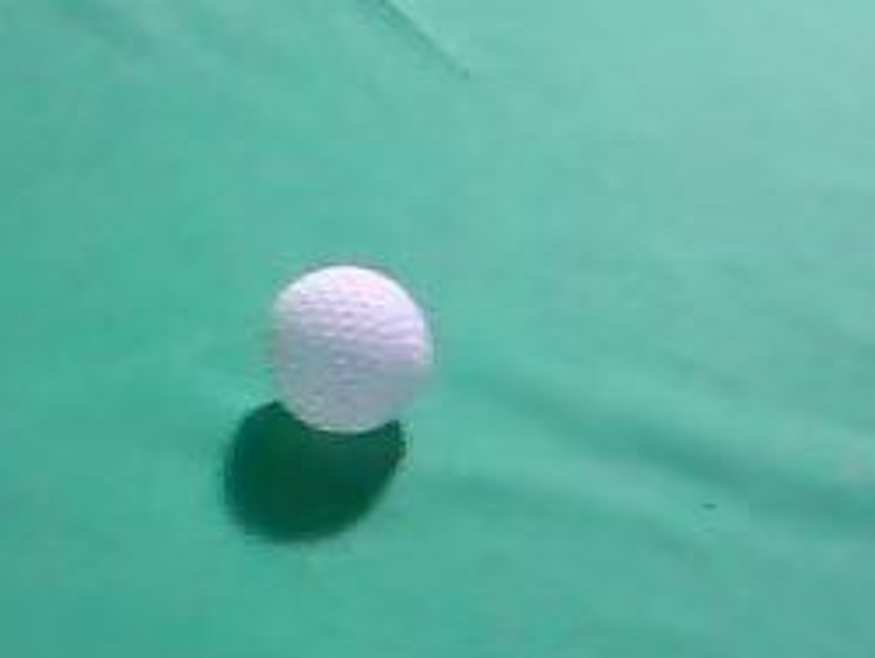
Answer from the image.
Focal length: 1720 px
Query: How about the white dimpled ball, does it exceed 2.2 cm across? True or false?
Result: True
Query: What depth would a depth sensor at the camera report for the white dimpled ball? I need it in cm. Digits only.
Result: 39.3
